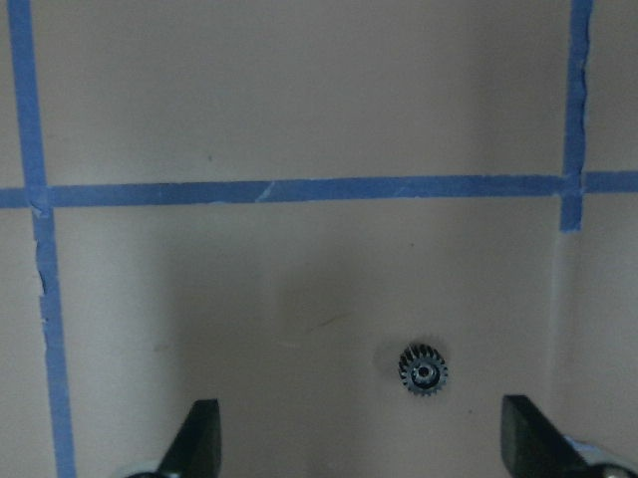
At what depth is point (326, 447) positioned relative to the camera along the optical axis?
0.744ft

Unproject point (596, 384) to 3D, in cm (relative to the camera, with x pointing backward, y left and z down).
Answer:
(-22.2, -13.3, 7.0)

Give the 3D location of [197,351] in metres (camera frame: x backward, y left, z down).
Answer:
(-0.220, 0.059, 0.052)

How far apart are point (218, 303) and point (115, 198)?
0.067m

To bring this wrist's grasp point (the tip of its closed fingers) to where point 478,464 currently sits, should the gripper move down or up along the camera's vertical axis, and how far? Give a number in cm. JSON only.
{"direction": "down", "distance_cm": 5.3}

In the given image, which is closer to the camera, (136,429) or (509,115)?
(509,115)

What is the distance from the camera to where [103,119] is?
205 mm

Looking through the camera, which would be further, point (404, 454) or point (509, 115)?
point (404, 454)

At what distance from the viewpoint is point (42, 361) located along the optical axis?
0.220 metres

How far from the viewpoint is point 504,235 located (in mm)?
212

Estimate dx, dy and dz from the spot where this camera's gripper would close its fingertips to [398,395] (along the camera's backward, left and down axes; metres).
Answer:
(-0.063, -0.025, 0.017)

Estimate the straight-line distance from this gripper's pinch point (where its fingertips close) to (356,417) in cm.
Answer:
7.0

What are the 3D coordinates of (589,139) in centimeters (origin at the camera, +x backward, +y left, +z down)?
(-20.6, -12.0, -4.5)

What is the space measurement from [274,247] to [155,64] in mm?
96

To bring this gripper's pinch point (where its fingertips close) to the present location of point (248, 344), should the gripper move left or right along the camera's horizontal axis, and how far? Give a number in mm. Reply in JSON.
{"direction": "left", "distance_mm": 47}

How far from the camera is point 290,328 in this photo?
218 millimetres

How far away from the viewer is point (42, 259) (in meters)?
0.214

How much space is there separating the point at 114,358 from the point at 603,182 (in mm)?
241

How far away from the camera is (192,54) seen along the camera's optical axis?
20.1cm

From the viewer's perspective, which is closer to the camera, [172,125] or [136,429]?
[172,125]

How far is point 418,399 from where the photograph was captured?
223mm

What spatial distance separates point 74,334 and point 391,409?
156mm

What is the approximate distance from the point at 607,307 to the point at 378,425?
12.2 cm

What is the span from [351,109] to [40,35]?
139mm

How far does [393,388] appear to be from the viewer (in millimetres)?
223
